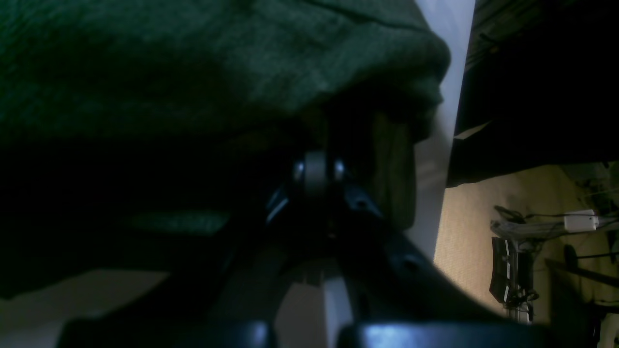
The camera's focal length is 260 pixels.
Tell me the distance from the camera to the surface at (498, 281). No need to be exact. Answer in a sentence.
The distance from the camera to the surface at (498, 281) is 117 cm.

